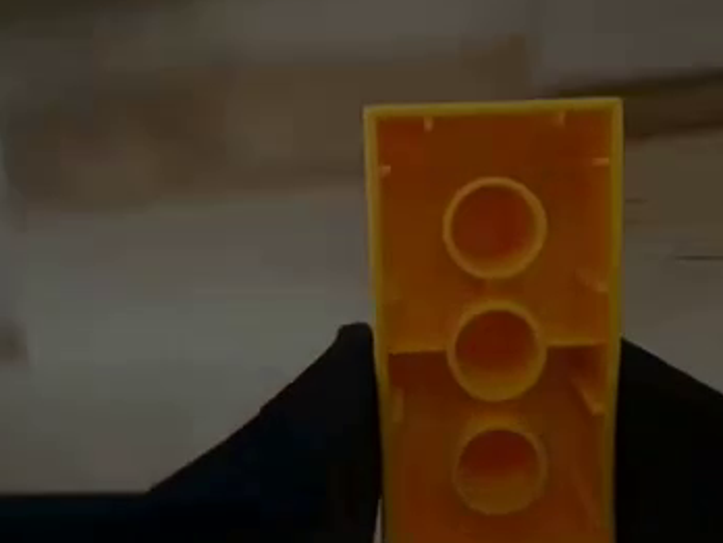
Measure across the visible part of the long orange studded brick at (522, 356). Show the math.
Real size ≈ 3.1 cm
Edges: (375, 357), (621, 356)
Size in pixels = √((621 - 375)² + (357 - 356)²) = 246 px
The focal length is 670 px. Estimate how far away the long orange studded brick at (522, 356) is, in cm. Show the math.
Distance from the camera = focal length × real size / size in pixels = 670 × 3.1 / 246 = 8.4 cm
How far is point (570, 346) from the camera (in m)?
0.087
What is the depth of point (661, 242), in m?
0.148
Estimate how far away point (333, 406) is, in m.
0.076
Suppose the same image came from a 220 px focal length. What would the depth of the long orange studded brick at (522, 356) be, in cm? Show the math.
Distance from the camera = focal length × real size / size in pixels = 220 × 3.1 / 246 = 2.8 cm
